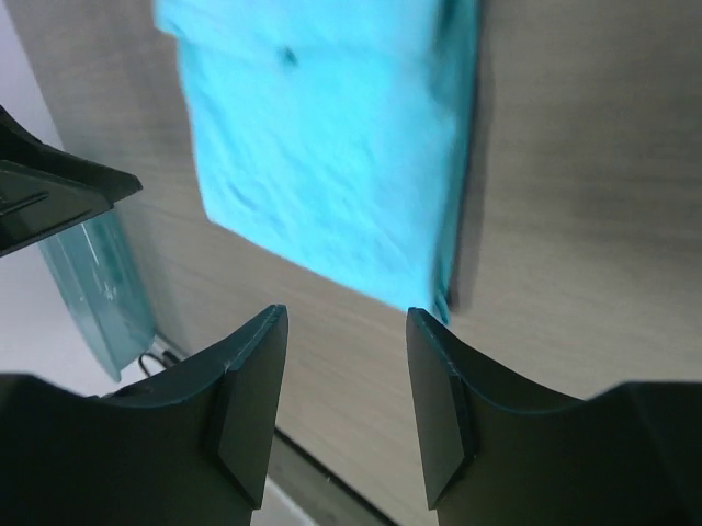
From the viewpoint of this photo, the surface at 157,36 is 12.9 in away.
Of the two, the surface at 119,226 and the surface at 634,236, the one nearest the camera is the surface at 634,236.
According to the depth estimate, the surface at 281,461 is 19.3 in from the camera.
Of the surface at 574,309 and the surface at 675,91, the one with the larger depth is the surface at 574,309.
